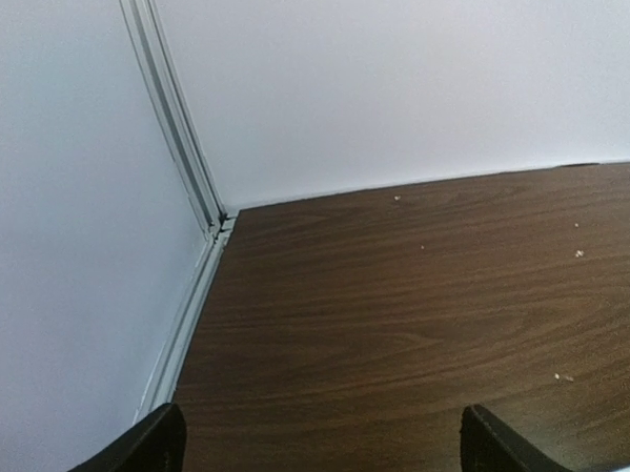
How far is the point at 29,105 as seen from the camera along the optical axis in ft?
0.64

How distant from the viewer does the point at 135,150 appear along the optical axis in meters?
0.34

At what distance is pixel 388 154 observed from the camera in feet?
1.43

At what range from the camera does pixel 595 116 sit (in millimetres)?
374

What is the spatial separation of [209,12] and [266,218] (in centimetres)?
26.4

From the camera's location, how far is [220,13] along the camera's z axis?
0.35m

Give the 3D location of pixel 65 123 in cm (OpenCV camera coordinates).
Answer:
(-20.7, -9.5, 23.4)

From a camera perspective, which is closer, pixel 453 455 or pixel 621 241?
pixel 453 455

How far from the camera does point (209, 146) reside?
44.5 cm

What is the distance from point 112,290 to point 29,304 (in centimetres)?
9.4

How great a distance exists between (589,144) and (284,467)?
1.781 ft

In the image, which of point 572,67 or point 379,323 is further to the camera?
point 572,67

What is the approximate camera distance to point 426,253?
316mm

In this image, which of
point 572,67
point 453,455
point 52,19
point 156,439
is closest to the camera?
point 156,439

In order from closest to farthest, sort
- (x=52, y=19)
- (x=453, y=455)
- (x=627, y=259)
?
(x=453, y=455), (x=52, y=19), (x=627, y=259)

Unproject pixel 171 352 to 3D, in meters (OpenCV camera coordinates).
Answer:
(-0.134, 0.108, 0.299)

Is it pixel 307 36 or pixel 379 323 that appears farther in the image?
pixel 307 36

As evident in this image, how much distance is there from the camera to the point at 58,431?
17.3 cm

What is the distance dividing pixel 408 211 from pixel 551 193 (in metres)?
0.18

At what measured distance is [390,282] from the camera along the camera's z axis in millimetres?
296

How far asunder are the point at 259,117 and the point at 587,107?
1.482ft

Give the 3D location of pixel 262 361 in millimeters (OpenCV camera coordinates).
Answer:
(-40, 94, 253)

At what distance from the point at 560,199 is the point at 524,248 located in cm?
11.3
